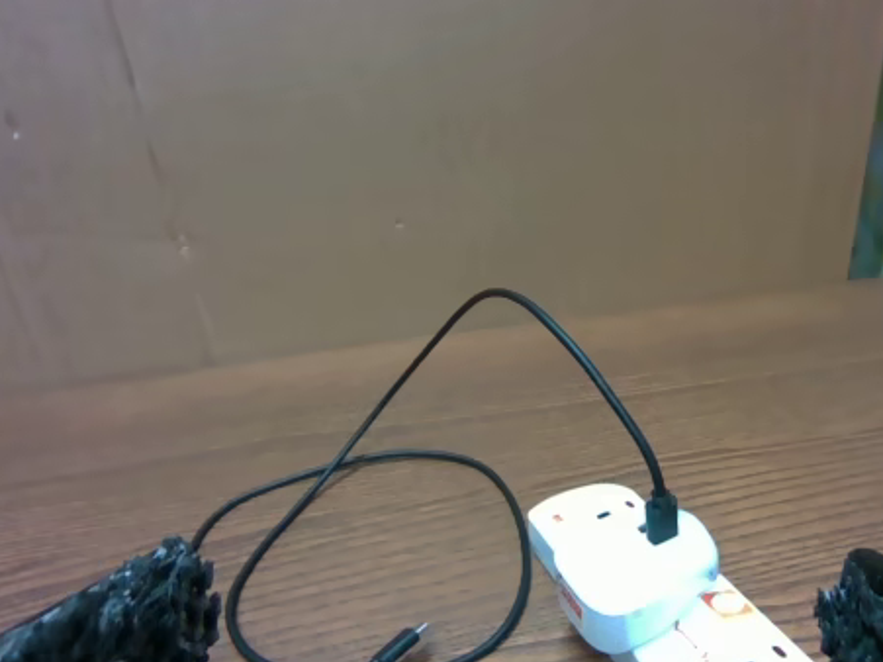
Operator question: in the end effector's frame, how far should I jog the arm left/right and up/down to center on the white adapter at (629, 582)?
Right: 4.0 cm, down: 12.7 cm
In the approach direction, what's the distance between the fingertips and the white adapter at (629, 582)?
12.7 cm
